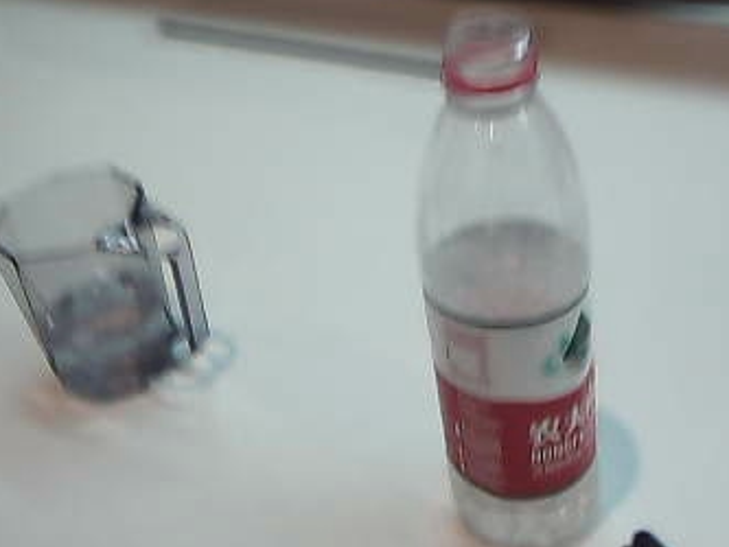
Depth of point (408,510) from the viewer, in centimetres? Maybe 46.5 cm.
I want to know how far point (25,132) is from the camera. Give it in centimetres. 81.7 cm from the camera.
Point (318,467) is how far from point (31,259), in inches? Just about 6.7 in.
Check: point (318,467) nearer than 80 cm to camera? Yes.
